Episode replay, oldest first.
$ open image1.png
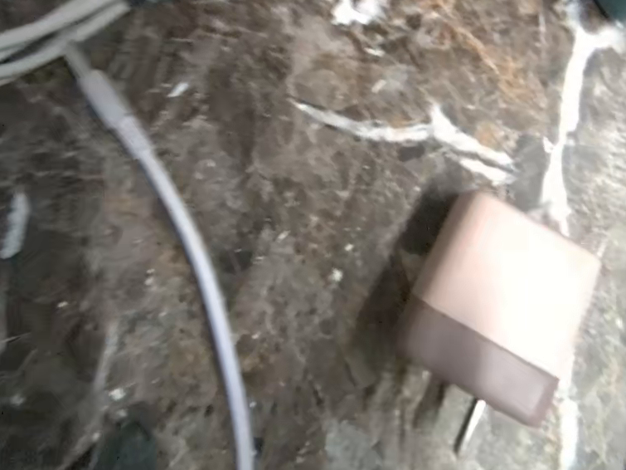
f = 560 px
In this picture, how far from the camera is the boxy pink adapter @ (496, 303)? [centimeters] 14.5 centimetres
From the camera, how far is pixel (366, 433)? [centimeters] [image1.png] 17.5 centimetres
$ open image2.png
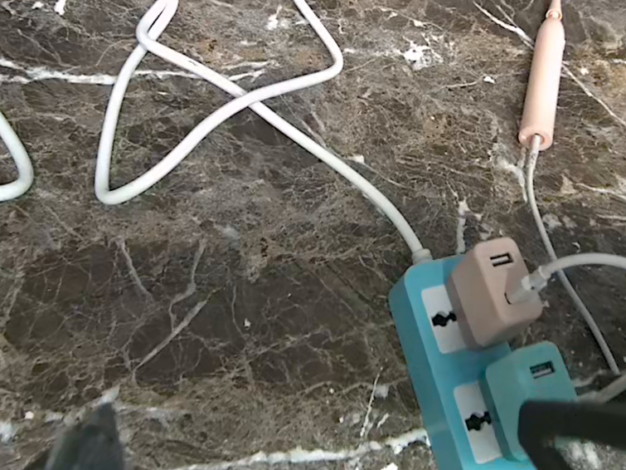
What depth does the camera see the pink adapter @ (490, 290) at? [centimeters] 27.2 centimetres
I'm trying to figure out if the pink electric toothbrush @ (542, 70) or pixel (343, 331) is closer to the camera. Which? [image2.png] Pixel (343, 331)
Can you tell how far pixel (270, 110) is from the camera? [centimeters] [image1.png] 17.4 centimetres
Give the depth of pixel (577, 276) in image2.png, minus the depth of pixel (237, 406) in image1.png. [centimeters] 20.4 centimetres
